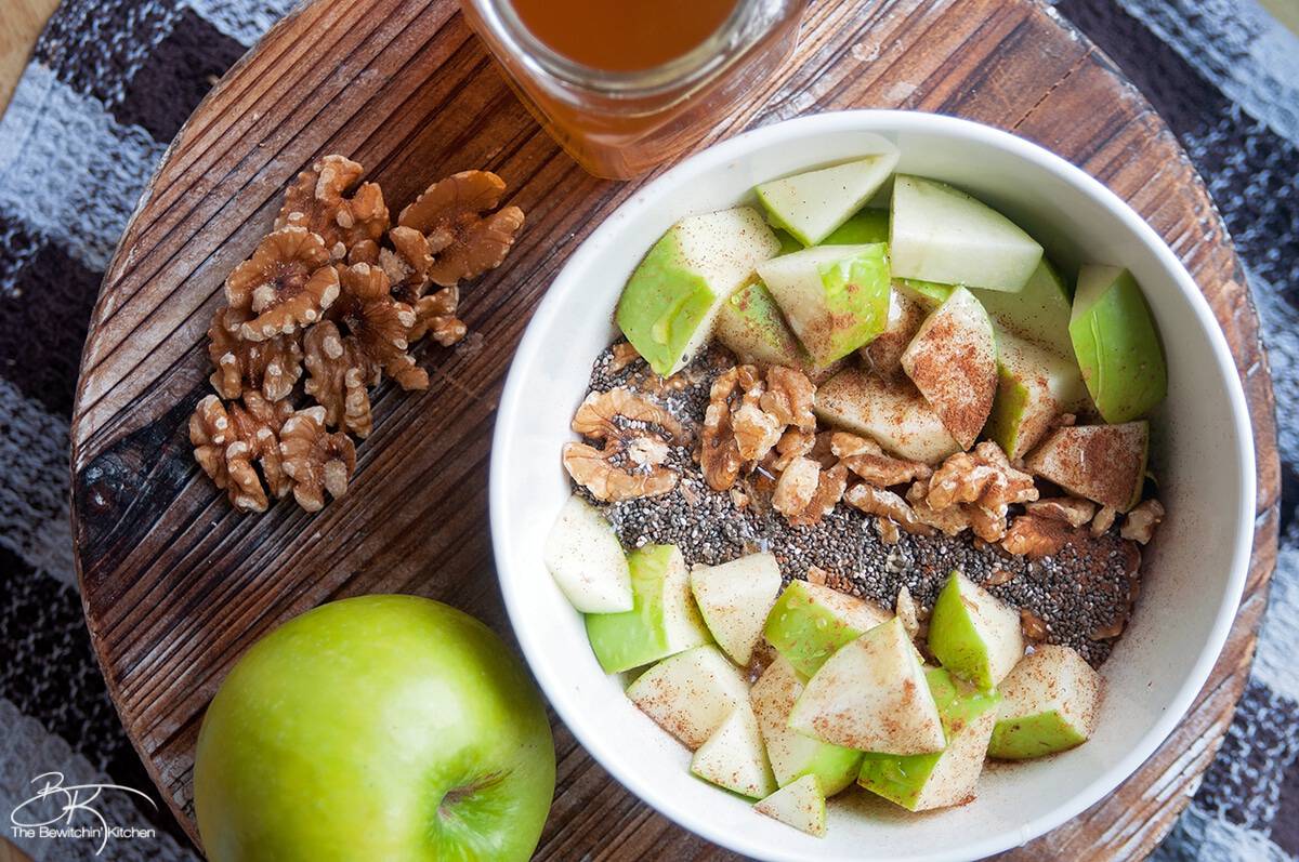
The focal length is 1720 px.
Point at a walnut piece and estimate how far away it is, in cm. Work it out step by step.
Position in the image: (463, 225)
Opposite edges: (435, 283), (488, 172)
Apparent size = sqrt((488 - 435)^2 + (283 - 172)^2) = 123 px
Actual size: about 2.7 cm
Distance = focal length * actual size / apparent size = 1720 * 2.7 / 123 = 37.8 cm
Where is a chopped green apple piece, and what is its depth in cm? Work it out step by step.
Position in the image: (690, 283)
Opposite edges: (637, 350), (753, 209)
Apparent size = sqrt((753 - 637)^2 + (350 - 209)^2) = 183 px
Actual size: about 3.9 cm
Distance = focal length * actual size / apparent size = 1720 * 3.9 / 183 = 36.7 cm
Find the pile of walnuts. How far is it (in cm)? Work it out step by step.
Position in the image: (336, 325)
Opposite edges: (215, 483), (462, 172)
Apparent size = sqrt((462 - 215)^2 + (483 - 172)^2) = 397 px
Actual size: about 8.9 cm
Distance = focal length * actual size / apparent size = 1720 * 8.9 / 397 = 38.6 cm
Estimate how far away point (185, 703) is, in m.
0.390
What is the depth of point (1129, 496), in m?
0.372
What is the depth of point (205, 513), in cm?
39.0
